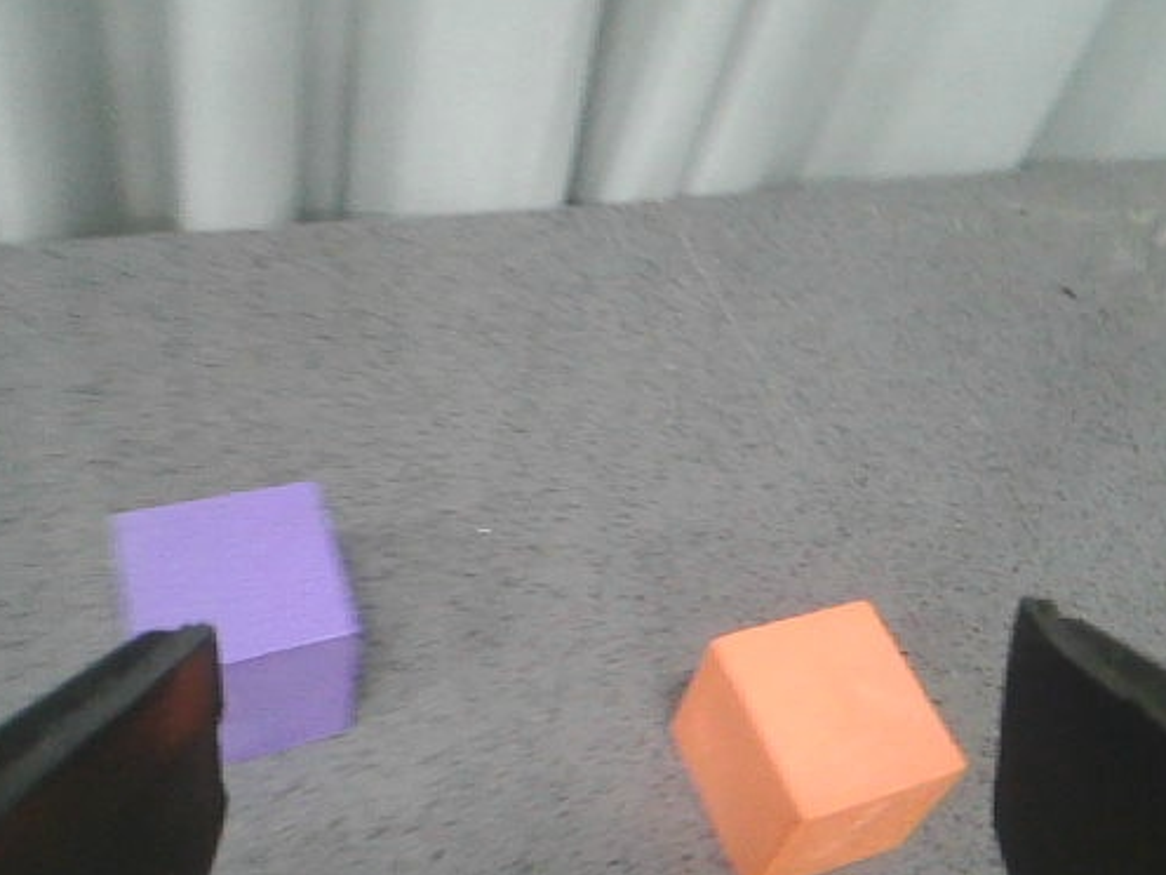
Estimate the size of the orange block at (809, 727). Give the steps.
True size ≈ 8.1 cm
Opposite edges: (763, 627), (867, 854)
Size in the image = √((867 - 763)² + (854 - 627)²) = 250 px
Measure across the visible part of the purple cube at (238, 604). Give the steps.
True size ≈ 8.2 cm
Opposite edges: (220, 498), (264, 753)
Size in the image = √((264 - 220)² + (753 - 498)²) = 259 px
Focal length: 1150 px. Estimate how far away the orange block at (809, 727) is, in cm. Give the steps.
Distance = focal length × true size / size in the image = 1150 × 8.1 / 250 = 37.3 cm
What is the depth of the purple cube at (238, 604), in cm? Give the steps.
Distance = focal length × true size / size in the image = 1150 × 8.2 / 259 = 36.4 cm
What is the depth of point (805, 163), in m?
0.671
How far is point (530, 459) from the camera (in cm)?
48.1
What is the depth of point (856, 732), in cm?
34.8
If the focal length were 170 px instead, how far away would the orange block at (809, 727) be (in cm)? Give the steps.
Distance = focal length × true size / size in the image = 170 × 8.1 / 250 = 5.5 cm
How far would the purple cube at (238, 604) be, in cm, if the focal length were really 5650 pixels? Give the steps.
Distance = focal length × true size / size in the image = 5650 × 8.2 / 259 = 178.9 cm
